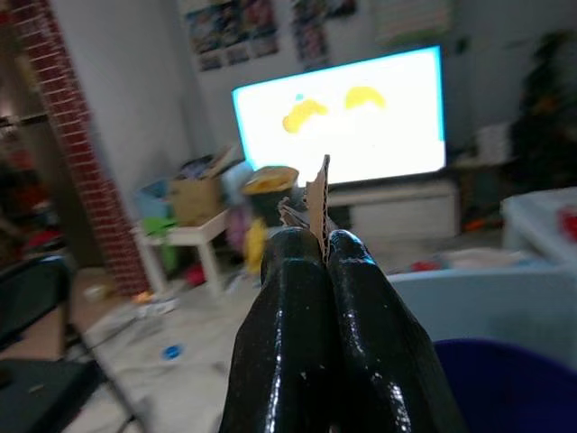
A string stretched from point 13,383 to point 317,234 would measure 1.148m.
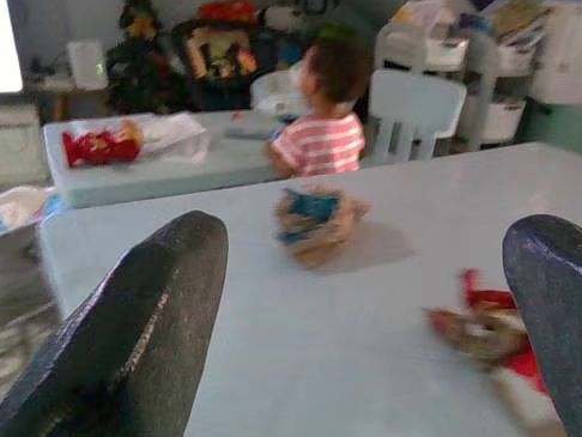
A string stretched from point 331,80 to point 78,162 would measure 0.618m.
